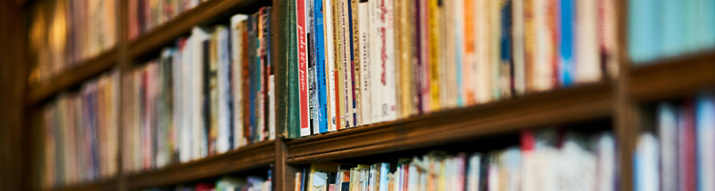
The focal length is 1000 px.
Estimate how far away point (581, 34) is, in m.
1.243
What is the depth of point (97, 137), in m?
2.221
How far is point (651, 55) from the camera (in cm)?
120.4
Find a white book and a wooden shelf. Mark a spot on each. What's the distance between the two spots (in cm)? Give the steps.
White book: pixel (198, 93), depth ≈ 184.2 cm
Wooden shelf: pixel (459, 125), depth ≈ 136.4 cm
Offset in the image plane ≈ 43.2 cm
Depth offset = 184.2 - 136.4 = 47.8 cm
Distance = √(offset in the image plane² + depth offset²) = √(43.2² + 47.8²) = 64.4 cm
